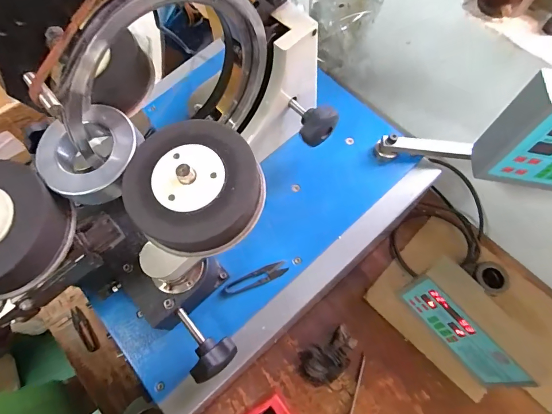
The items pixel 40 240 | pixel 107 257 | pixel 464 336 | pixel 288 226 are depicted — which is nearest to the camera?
pixel 40 240

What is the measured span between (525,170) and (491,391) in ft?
1.50

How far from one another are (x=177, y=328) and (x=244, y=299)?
4.07 inches

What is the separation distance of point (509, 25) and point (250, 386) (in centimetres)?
75.7

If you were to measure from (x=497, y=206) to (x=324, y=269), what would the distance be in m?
0.50

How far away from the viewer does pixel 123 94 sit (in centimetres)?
43.4

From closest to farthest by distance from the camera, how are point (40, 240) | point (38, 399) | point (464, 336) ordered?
1. point (40, 240)
2. point (464, 336)
3. point (38, 399)

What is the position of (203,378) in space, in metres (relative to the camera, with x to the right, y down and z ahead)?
(-0.090, 0.215, 0.438)

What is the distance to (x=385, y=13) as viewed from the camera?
0.67 metres

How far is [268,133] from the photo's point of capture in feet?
1.78

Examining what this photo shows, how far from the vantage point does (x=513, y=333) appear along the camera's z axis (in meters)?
0.55

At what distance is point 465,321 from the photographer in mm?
591

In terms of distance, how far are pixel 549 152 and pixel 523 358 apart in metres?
0.32

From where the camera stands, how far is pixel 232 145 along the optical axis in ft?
1.16

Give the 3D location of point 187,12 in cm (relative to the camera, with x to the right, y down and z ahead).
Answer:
(-22.7, -49.8, 90.3)

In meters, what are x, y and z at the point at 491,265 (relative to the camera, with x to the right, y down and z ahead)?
(0.439, 0.120, 0.708)

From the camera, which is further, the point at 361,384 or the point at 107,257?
the point at 361,384

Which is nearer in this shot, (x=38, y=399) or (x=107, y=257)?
(x=107, y=257)

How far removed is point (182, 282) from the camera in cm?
45.2

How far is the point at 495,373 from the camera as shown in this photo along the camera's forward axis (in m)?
0.59

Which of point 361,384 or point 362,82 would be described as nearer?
point 361,384

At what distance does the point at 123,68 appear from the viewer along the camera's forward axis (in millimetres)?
424

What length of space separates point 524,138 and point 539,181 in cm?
10.8
